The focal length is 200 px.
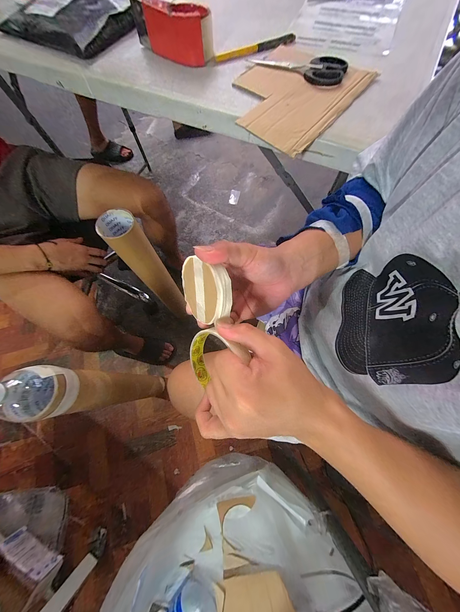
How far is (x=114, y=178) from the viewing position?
55.6 centimetres

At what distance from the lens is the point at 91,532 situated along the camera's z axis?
0.731m

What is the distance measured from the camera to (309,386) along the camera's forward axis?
0.172 metres

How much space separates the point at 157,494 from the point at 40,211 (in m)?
1.062

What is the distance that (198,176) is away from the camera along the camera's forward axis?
54.51 inches

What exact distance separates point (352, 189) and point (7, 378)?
586 millimetres

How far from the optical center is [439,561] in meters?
0.160

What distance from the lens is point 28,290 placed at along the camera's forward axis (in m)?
0.451

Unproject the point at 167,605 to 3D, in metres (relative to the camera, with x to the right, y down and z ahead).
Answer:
(-0.125, 0.599, 0.404)

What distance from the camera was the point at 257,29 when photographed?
0.461 meters

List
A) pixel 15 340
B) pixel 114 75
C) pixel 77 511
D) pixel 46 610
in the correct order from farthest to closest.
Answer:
pixel 15 340, pixel 77 511, pixel 46 610, pixel 114 75

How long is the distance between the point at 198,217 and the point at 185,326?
70.4cm

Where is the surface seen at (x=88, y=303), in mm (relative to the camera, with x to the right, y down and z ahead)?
(-342, -5, 489)

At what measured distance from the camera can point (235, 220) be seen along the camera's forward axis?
1.231 m

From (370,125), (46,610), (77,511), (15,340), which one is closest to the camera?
(370,125)

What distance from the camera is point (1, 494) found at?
2.531ft

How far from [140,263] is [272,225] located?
34.96 inches

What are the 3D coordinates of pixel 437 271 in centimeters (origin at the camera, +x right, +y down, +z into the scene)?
(18.3, -3.1, 17.9)

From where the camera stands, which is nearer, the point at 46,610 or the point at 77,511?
the point at 46,610

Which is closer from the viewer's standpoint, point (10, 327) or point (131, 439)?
point (131, 439)

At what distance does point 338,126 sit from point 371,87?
0.122 m

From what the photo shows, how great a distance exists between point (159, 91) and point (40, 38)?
34.8 centimetres

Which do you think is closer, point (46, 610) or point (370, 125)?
point (370, 125)
